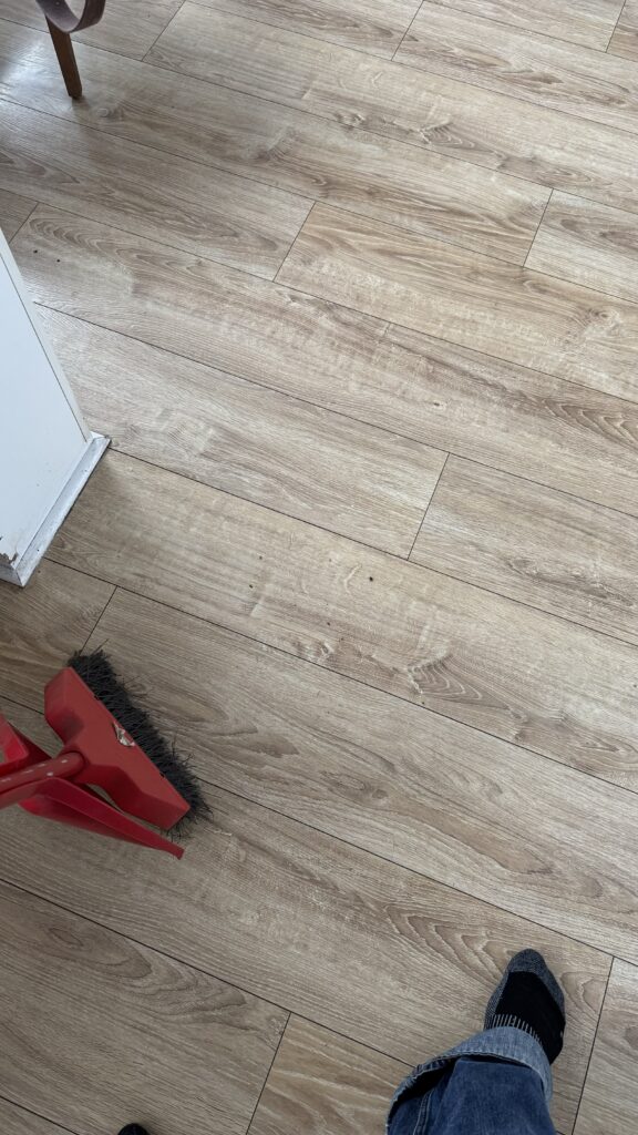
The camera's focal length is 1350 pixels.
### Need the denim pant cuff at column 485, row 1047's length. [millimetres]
183 millimetres.

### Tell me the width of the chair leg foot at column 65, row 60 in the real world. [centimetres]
2.9 centimetres.

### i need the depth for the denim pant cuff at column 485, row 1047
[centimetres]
168.7 centimetres.

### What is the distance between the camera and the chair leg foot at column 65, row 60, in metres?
2.359 metres.

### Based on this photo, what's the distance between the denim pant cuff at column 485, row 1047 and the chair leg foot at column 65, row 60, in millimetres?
1753 millimetres.

